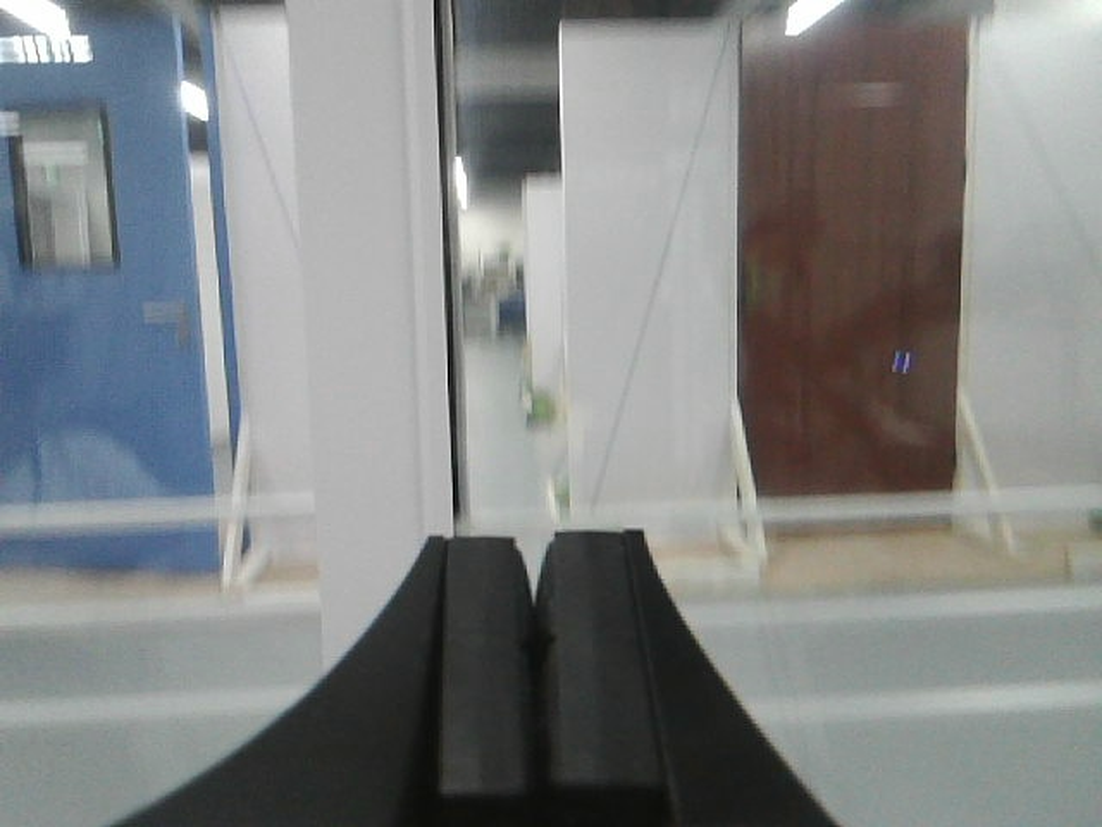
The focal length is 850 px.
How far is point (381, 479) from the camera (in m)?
0.447
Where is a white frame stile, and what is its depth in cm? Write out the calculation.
Position in the image: (371, 310)
Opposite edges: (308, 333), (447, 325)
Size in the image = √((447 - 308)² + (333 - 325)²) = 139 px
Actual size ≈ 7.6 cm
Depth = focal length × actual size / size in the image = 850 × 7.6 / 139 = 46.5 cm
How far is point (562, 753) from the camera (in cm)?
7.7
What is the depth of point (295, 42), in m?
0.455
